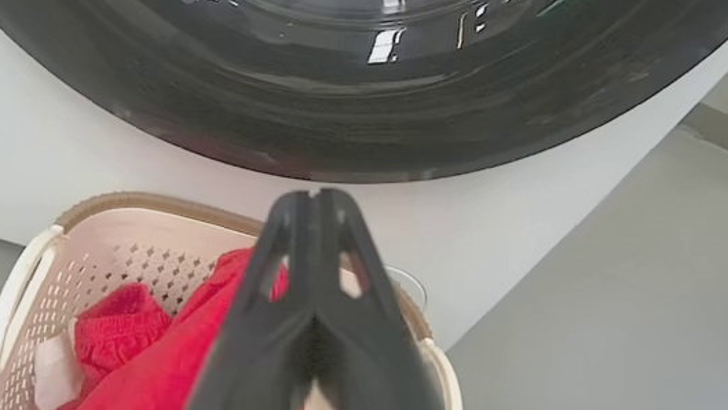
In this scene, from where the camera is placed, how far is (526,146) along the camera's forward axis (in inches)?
16.51

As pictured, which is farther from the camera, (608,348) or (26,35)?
(608,348)

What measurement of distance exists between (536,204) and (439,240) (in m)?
0.079

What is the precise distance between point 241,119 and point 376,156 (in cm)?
8.8

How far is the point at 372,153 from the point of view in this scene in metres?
0.424

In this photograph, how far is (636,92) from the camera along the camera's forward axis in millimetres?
392

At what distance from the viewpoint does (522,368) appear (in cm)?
75.4

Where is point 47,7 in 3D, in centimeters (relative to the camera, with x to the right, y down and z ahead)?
(-17.6, -10.9, 35.1)

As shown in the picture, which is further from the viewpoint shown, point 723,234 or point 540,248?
point 723,234

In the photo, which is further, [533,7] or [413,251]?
[413,251]

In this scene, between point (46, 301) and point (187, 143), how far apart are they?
145 mm

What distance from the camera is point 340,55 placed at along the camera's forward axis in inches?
15.57

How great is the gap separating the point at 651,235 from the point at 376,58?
31.16 inches

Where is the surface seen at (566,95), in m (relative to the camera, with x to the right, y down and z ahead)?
(0.119, -0.064, 0.396)

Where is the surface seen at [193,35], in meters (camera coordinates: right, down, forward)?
(-0.099, -0.098, 0.376)

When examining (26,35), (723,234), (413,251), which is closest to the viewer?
(26,35)

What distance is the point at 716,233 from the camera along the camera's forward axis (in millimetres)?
1146

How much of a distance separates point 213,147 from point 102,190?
5.21 inches

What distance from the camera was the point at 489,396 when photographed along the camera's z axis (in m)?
0.706

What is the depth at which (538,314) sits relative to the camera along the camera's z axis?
0.825 m

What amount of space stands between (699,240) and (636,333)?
12.40 inches

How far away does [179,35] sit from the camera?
374 mm

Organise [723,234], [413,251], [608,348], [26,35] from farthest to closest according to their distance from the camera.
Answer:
[723,234] → [608,348] → [413,251] → [26,35]
